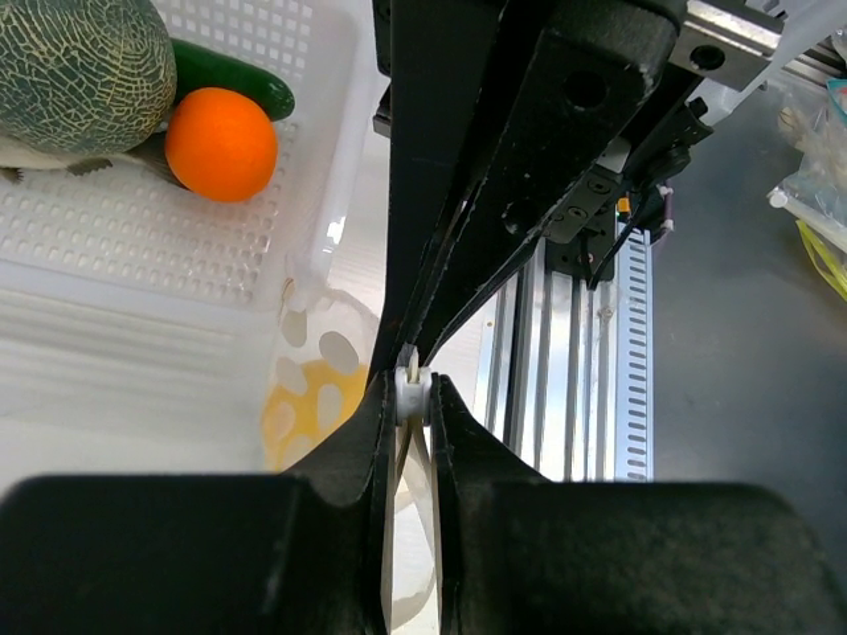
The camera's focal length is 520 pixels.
Relative to where the hand is now, is the netted melon located at (80, 66) left or right?
[A] right [B] left
B
Where does the green vegetable located at (245, 82) sit, left or right, with respect to the gripper?
[A] left [B] right
A
Robot, is the zipper located at (410, 394) under 3 centimeters from your finger tips?
[A] No [B] Yes
B
In gripper-forward terms, how far away is the green vegetable located at (245, 82) from the tips?
[A] 17 centimeters [B] 10 centimeters [C] 52 centimeters [D] 29 centimeters
D
How far is the netted melon located at (80, 66) in front of your fingers, counting only the gripper's forward direction?
[A] 20 centimeters [B] 95 centimeters [C] 44 centimeters [D] 208 centimeters
A
